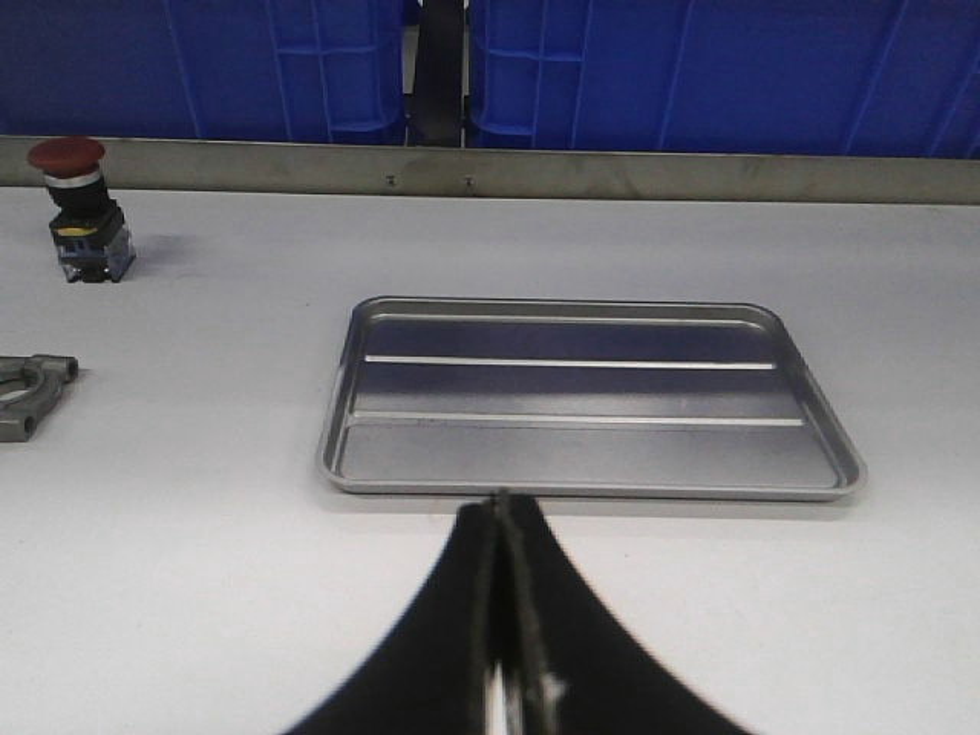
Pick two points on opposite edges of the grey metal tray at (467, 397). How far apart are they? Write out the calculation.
Real size ≈ 23.7 cm
Opposite edges: (333, 395), (825, 402)
Size in pixels = √((825 − 333)² + (402 − 395)²) = 492 px
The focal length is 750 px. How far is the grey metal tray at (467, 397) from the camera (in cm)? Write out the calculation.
Distance = focal length × real size / size in pixels = 750 × 23.7 / 492 = 36.1 cm
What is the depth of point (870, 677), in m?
0.260
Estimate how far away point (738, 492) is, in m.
0.320
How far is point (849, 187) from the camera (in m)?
0.568
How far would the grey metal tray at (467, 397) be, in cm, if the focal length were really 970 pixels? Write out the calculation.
Distance = focal length × real size / size in pixels = 970 × 23.7 / 492 = 46.7 cm
